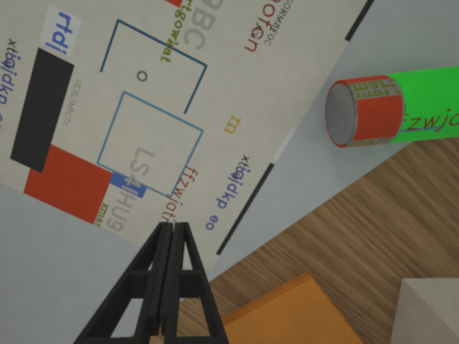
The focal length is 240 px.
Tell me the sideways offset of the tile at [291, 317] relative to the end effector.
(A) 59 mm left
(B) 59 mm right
(B)
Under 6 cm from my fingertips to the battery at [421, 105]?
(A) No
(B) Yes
(A)
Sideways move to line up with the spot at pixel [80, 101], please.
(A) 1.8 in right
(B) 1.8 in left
(B)
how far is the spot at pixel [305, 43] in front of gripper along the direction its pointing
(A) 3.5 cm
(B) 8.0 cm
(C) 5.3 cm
(A)
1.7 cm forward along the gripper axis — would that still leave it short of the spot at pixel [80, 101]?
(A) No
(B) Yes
(B)
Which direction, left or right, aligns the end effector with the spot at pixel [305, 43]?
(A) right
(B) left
(A)
